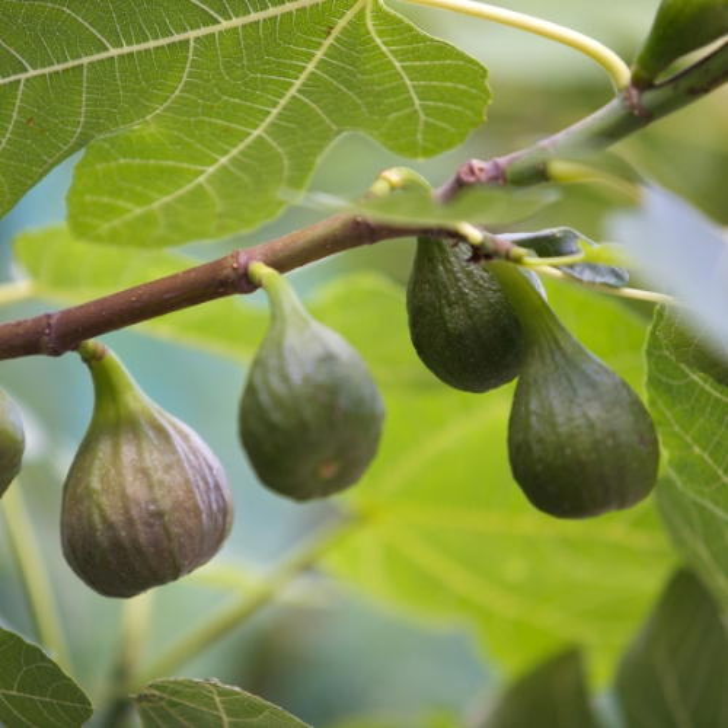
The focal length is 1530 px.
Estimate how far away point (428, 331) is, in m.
0.338
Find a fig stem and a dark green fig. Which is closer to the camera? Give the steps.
Fig stem: pixel (243, 604), depth: about 50.3 cm
Dark green fig: pixel (140, 491), depth: about 33.5 cm
Compare the depths: 33.5 < 50.3
Answer: dark green fig
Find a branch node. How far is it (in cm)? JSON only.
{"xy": [51, 337], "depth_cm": 33.9}
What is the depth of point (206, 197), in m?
0.395
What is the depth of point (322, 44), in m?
0.362
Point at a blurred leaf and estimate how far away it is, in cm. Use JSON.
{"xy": [494, 526], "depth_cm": 53.0}
